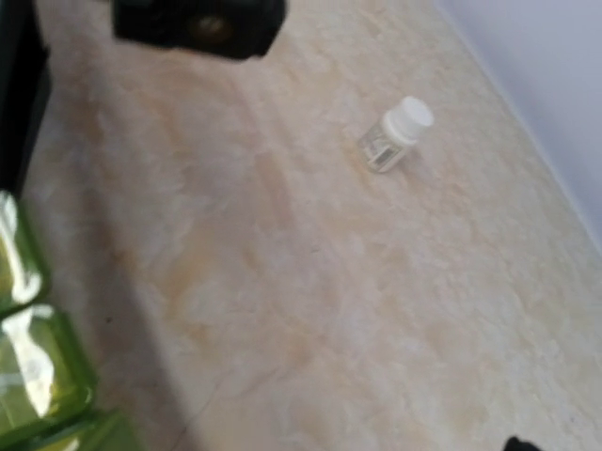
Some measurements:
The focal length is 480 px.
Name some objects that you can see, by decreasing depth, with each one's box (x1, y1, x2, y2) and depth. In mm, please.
1. white pill bottle: [358, 97, 435, 173], 343 mm
2. green plastic bottle: [0, 192, 50, 318], 104 mm
3. green plastic bottle: [0, 304, 97, 450], 100 mm

